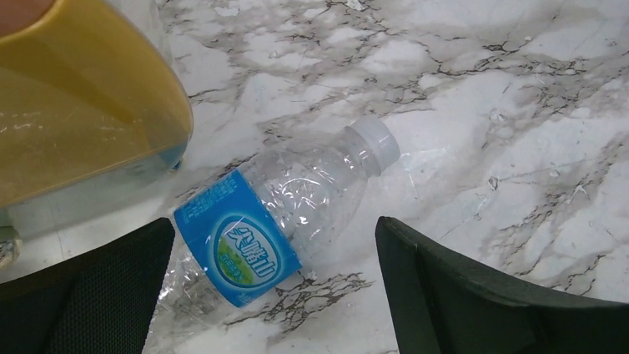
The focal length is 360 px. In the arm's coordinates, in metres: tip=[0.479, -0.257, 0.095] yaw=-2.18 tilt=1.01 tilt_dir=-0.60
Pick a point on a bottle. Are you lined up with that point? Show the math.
Bottle: pixel (257, 225)
Going straight down, the gripper lands at: (275, 226)
Gap right in the image ≈ -0.009 m
Gap up in the image ≈ 0.000 m
Image right, in the arm's axes = (cos(yaw), sin(yaw)) = (cos(-2.18), sin(-2.18)) = (-0.572, -0.820)
Image up, in the arm's axes = (-sin(yaw), cos(yaw)) = (0.820, -0.572)
Move = gap right × image right + gap up × image up = -0.009 × (-0.572, -0.820) + 0.000 × (0.820, -0.572) = (0.005, 0.007) m
Target = tip + move = (0.479, -0.257) + (0.005, 0.007) = (0.484, -0.250) m
Distance to move = √(0.005² + 0.007²) = 0.009 m
Lined up (within 0.02 m)? 0.009 < 0.02, so yes
